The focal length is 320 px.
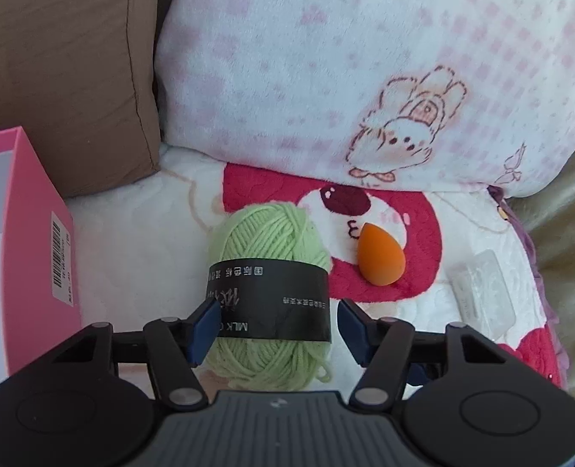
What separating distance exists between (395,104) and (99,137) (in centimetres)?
21.3

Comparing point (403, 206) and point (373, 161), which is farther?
point (403, 206)

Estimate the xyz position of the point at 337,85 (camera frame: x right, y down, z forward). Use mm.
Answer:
(35, -101, 198)

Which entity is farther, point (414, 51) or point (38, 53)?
point (414, 51)

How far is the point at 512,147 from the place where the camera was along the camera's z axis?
0.990 ft

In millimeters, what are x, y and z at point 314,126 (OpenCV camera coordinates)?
(20, -79, 224)

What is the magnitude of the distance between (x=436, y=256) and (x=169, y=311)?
25.4 cm

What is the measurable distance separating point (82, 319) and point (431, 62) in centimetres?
30.9

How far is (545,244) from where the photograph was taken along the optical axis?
576 millimetres

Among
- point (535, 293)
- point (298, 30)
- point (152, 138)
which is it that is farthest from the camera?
point (535, 293)

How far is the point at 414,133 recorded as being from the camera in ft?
0.82

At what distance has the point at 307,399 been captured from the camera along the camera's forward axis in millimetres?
59

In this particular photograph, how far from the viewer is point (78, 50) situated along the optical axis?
114mm

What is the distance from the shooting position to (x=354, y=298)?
24.8 cm

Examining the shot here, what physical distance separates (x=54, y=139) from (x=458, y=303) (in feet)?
1.19

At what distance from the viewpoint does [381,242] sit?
24.6cm

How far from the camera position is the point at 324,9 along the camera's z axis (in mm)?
148

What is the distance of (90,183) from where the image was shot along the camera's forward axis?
0.19m

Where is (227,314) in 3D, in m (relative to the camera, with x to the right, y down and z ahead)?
(-0.031, 0.042, 0.158)

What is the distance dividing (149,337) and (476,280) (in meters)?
0.29

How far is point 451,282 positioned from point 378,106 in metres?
0.19

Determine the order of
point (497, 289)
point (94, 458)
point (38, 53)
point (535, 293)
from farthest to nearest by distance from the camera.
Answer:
1. point (535, 293)
2. point (497, 289)
3. point (38, 53)
4. point (94, 458)
